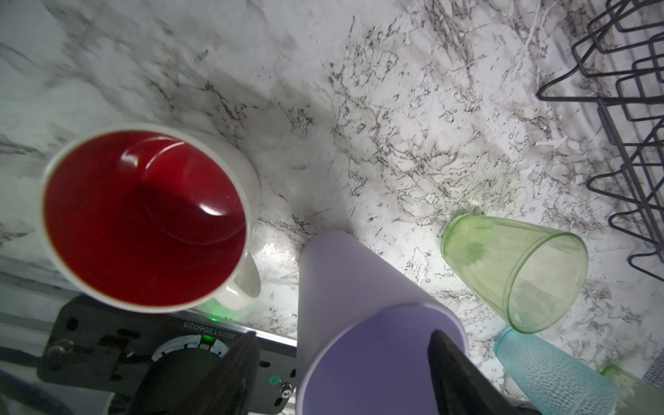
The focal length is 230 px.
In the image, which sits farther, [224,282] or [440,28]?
[440,28]

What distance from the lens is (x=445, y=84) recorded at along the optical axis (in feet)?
0.70

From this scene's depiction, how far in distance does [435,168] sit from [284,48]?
0.17m

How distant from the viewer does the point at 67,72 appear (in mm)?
145

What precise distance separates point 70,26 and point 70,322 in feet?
0.61

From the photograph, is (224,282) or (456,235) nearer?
(224,282)

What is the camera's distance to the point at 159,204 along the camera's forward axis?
6.66 inches

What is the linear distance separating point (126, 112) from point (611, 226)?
22.50 inches

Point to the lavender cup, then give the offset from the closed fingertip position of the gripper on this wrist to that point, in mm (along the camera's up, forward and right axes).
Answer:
(359, 287), offset (16, 23, 10)

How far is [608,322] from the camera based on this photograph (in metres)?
0.41

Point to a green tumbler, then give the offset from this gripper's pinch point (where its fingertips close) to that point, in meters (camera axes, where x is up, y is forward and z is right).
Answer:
[514,265], offset (0.014, 0.080, 0.130)

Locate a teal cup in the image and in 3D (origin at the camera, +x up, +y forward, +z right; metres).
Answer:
(550,374), at (-0.174, 0.267, 0.241)

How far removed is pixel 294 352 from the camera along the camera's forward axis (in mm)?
238

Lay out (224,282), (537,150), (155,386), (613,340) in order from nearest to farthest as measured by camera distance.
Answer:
(224,282)
(155,386)
(537,150)
(613,340)

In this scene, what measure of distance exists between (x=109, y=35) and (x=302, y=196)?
0.15 metres

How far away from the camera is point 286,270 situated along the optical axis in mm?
217

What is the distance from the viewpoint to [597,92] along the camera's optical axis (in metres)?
0.27

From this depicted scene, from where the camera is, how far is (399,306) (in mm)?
99

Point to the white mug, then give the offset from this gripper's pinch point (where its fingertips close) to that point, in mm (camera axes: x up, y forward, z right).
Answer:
(144,215), offset (49, 68, -138)

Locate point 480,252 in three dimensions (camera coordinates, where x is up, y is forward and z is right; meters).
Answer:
(-0.032, 0.204, 0.122)

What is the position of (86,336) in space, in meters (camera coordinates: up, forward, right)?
(-0.088, 0.177, -0.195)
